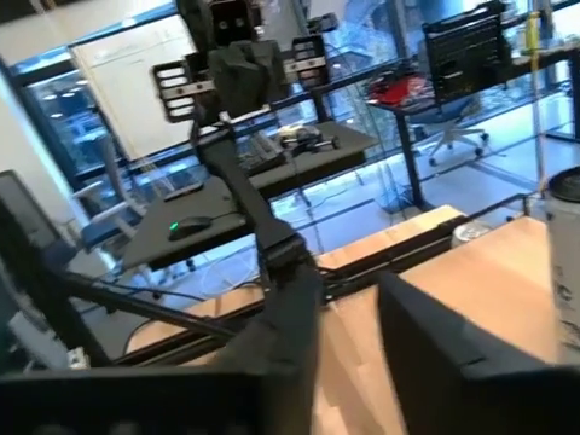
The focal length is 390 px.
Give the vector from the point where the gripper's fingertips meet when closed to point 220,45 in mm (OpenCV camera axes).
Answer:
(-92, -200, 311)

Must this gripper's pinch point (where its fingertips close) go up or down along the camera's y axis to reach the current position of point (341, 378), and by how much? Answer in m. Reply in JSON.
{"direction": "down", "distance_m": 0.215}

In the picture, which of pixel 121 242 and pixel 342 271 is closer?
pixel 342 271

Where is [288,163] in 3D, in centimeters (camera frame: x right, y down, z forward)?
(-0.2, -15.6, 114.2)

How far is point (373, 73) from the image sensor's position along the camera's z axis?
329.5 cm

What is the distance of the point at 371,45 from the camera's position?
3381 millimetres

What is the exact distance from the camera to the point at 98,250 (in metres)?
3.022

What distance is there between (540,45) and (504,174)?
0.902 metres

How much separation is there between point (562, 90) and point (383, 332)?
4.245 meters

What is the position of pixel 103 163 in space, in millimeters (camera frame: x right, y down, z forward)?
(-1621, -469, 3546)

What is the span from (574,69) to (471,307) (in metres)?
3.226

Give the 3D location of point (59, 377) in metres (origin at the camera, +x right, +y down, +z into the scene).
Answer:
(-0.021, 0.014, 0.037)

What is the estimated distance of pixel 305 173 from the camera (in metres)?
1.074

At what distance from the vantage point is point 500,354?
59 millimetres

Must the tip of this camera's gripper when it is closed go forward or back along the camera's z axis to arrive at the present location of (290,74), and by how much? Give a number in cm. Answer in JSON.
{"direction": "forward", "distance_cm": 31.5}

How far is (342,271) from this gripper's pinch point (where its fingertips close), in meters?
0.686

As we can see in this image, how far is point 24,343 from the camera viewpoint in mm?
1417

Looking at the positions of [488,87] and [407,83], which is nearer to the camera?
[488,87]

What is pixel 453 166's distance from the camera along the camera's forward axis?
327.1 centimetres

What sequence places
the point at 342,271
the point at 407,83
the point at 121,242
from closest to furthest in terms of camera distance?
the point at 342,271
the point at 407,83
the point at 121,242

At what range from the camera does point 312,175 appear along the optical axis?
1.080 m

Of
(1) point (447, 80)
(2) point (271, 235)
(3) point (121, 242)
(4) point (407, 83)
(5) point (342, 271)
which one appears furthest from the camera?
(3) point (121, 242)

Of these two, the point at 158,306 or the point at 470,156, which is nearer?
the point at 158,306

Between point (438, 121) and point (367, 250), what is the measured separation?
299.3 centimetres

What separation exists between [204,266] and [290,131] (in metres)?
2.022

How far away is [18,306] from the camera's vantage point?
1.528 m

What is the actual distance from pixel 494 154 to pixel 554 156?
465 millimetres
